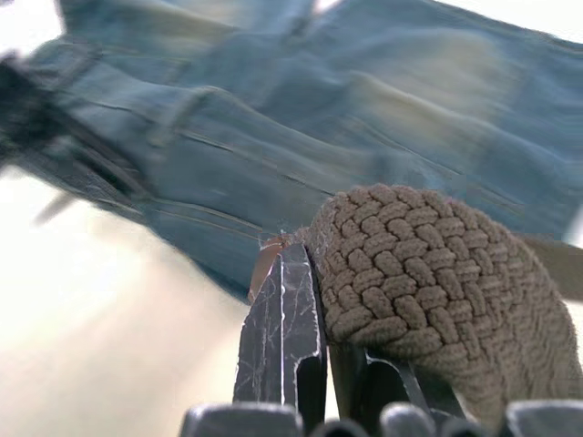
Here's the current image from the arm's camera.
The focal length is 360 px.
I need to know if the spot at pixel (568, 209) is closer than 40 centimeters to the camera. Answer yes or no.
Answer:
Yes
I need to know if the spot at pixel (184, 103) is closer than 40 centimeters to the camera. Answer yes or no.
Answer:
Yes
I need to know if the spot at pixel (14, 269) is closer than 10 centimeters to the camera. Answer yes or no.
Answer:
No
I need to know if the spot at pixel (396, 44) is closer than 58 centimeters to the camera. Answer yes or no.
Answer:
Yes
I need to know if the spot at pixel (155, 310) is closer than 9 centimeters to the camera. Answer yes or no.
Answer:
No
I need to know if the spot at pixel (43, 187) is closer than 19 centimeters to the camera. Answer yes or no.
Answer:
No
